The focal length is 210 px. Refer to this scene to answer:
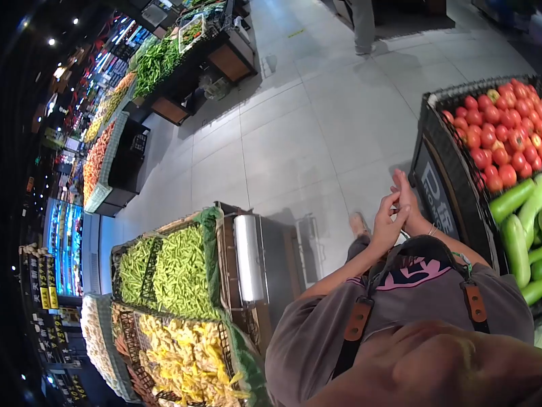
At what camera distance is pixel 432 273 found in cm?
22.6

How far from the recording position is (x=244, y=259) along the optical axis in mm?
834

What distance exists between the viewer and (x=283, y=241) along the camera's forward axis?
1.363m

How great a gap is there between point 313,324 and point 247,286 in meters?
0.607

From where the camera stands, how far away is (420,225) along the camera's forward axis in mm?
338

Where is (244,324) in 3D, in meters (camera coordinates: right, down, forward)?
(-0.133, 0.544, 0.827)

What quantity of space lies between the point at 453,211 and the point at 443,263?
1.836 ft

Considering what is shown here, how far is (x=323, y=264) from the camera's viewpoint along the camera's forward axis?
4.720 ft

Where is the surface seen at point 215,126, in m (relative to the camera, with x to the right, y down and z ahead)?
(-0.731, -0.978, 2.498)

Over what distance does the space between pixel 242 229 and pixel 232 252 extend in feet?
0.352

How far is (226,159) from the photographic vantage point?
2242 millimetres

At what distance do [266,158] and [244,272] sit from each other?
1340 millimetres

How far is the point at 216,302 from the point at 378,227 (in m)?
0.702

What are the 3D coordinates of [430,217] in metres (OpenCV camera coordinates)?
(0.920, 0.075, 0.949)

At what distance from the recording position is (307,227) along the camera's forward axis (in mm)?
1592

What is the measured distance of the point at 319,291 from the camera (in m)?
0.389

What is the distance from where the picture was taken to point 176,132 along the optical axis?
3.119 metres
